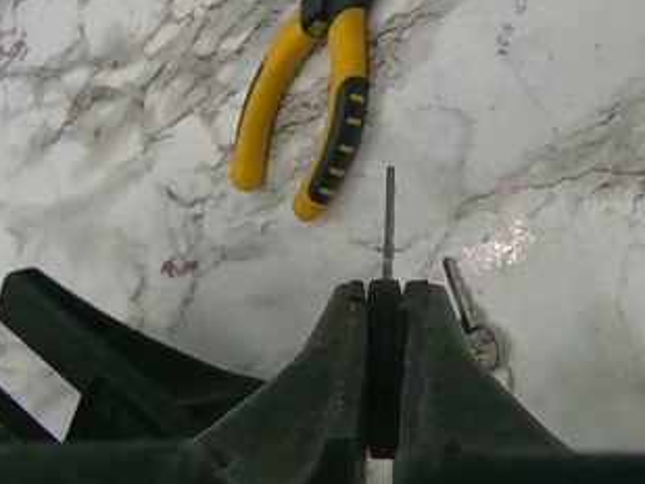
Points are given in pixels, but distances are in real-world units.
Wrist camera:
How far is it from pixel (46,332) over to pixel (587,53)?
20.5 cm
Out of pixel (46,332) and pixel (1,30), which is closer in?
pixel (46,332)
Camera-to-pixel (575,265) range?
27.0 cm
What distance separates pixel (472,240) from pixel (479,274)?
1.2 cm
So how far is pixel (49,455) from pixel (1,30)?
49.7 cm
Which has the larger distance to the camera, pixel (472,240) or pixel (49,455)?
pixel (472,240)
